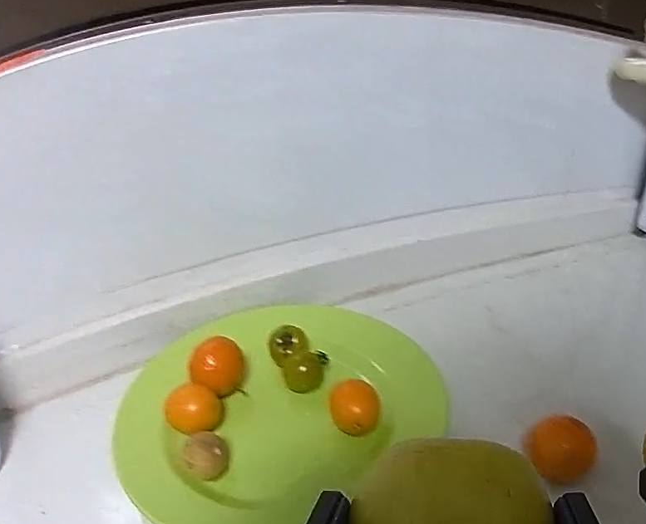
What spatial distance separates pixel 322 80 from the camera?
1.251 feet

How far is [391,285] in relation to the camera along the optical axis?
46.8 centimetres

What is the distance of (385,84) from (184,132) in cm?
16.0

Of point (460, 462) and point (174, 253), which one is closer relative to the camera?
point (460, 462)

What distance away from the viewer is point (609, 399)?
317 millimetres

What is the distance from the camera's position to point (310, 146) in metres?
0.402

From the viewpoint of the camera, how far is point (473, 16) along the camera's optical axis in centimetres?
40.3

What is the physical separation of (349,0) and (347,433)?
363mm

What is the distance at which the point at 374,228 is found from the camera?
455 mm

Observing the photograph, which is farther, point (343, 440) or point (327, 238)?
point (327, 238)

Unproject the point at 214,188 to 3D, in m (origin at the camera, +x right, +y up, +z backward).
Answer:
(-0.085, 0.058, -0.386)

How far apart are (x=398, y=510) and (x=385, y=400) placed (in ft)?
0.771

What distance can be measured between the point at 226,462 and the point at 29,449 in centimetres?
17.5

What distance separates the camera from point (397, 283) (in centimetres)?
47.2

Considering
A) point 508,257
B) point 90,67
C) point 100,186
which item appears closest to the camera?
point 90,67

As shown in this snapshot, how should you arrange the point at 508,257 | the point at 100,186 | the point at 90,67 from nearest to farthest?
the point at 90,67
the point at 100,186
the point at 508,257

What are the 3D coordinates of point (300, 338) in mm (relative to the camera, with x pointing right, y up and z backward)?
(-16, -54, -363)

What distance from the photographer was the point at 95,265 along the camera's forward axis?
0.371 m

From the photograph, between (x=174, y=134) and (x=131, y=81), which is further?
(x=174, y=134)

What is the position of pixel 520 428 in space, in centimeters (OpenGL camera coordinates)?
(12.8, -10.8, -30.3)

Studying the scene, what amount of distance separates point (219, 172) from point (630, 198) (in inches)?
19.58

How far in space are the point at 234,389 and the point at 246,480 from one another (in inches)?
2.99

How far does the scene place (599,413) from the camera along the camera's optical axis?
1.006ft
